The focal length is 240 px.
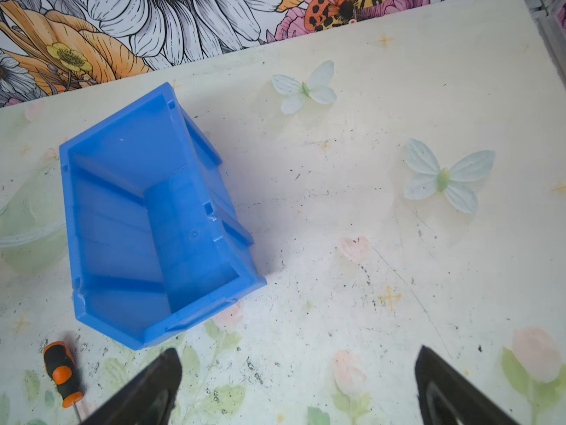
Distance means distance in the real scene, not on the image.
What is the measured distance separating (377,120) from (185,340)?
1.264ft

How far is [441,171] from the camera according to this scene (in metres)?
0.296

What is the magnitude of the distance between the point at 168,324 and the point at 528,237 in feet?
1.345

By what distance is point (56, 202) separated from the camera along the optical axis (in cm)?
44.5

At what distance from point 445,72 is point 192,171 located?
373 millimetres

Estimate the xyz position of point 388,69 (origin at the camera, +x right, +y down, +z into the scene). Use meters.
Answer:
(0.164, -0.205, 0.365)

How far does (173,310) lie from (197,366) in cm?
7.6

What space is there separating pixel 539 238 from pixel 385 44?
33.2 cm

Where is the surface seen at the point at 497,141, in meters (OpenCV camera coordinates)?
(0.275, -0.085, 0.291)

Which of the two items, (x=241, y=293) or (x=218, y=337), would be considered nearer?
(x=241, y=293)

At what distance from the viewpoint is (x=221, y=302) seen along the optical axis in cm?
26.5

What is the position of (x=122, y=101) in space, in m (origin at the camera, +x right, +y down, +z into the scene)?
(-0.309, -0.200, 0.490)

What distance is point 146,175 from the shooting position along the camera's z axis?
14.88 inches

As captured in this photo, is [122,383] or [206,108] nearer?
[122,383]

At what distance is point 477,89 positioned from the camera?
0.319 m

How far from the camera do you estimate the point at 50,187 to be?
46.1 centimetres

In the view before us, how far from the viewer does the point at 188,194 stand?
1.239 feet

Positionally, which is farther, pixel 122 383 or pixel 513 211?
pixel 122 383

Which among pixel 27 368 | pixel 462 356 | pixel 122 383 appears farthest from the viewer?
pixel 27 368

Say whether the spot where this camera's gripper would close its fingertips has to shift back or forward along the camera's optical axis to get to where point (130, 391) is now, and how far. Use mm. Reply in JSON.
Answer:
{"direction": "back", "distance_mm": 21}

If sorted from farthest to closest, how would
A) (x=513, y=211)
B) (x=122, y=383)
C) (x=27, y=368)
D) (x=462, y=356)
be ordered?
1. (x=27, y=368)
2. (x=122, y=383)
3. (x=513, y=211)
4. (x=462, y=356)

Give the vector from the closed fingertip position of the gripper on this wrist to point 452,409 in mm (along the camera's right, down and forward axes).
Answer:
(45, -1, -28)

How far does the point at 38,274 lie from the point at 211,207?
37.9 centimetres

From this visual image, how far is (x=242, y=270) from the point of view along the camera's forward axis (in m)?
0.241

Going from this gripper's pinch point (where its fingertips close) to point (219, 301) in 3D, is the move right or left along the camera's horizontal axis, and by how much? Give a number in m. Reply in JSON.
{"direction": "left", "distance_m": 0.073}

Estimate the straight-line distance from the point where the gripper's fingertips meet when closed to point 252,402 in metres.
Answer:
0.234

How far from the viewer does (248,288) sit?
0.841ft
